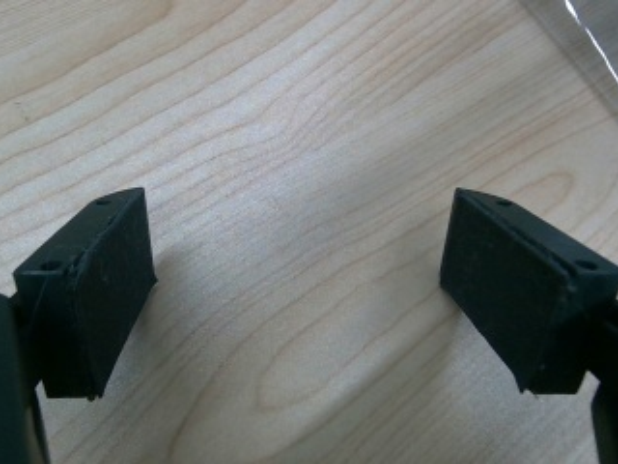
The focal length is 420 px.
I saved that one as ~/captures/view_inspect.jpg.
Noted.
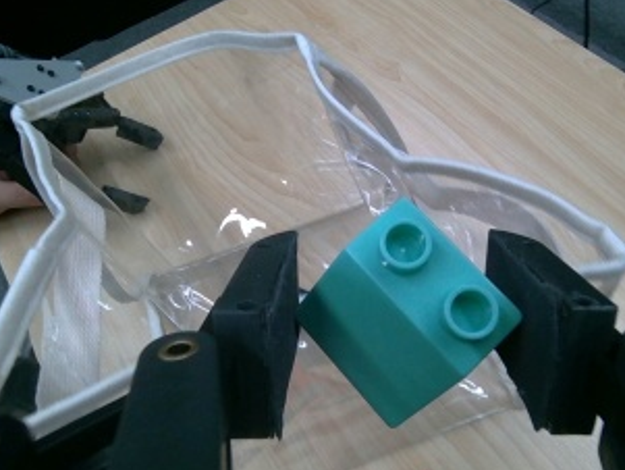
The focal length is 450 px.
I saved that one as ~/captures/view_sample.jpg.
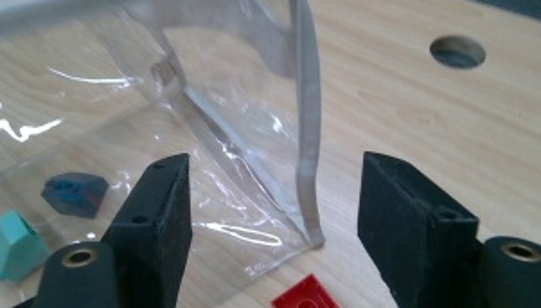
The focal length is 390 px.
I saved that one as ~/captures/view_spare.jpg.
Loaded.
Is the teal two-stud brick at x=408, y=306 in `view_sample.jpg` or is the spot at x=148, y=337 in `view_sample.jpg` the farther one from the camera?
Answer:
the spot at x=148, y=337 in `view_sample.jpg`
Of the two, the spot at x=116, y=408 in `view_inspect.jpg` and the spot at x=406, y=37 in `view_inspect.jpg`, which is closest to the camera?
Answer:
the spot at x=116, y=408 in `view_inspect.jpg`
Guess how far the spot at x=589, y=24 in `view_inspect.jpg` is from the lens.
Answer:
15.1 centimetres
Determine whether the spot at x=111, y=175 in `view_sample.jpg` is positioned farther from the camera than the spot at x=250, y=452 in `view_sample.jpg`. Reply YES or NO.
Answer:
YES
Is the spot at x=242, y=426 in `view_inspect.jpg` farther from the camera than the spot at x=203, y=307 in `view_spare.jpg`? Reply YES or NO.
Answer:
NO
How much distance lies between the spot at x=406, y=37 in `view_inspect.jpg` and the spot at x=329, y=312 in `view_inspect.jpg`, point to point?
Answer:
9.6 centimetres
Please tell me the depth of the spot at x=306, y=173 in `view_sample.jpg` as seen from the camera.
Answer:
43.0 centimetres
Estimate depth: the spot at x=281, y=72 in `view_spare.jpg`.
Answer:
16.6 centimetres
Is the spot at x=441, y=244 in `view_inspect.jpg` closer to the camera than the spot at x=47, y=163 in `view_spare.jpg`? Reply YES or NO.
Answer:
YES
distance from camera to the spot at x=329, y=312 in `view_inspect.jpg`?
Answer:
10.1 centimetres
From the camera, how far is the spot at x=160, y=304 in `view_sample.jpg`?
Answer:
38.5 centimetres
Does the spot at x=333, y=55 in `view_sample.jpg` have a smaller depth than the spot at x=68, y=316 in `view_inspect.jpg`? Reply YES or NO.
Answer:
NO
